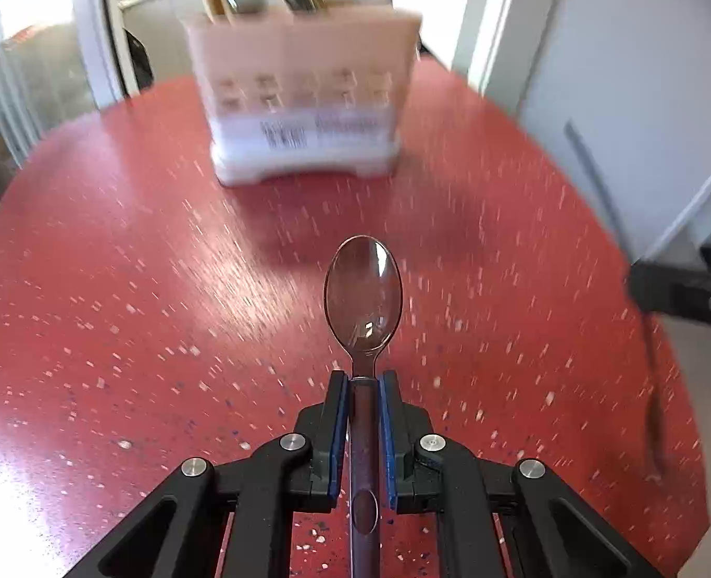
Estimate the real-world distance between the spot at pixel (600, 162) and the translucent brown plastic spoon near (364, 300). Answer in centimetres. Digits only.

55.5

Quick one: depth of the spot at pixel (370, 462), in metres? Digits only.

0.092

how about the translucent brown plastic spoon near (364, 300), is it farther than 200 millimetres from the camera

no

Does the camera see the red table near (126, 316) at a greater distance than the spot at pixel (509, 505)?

yes

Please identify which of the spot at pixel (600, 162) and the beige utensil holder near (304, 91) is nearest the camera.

beige utensil holder near (304, 91)

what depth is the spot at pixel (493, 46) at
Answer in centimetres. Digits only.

34.3

